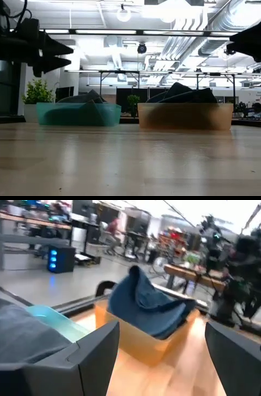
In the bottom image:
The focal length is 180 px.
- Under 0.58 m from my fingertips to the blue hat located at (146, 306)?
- yes
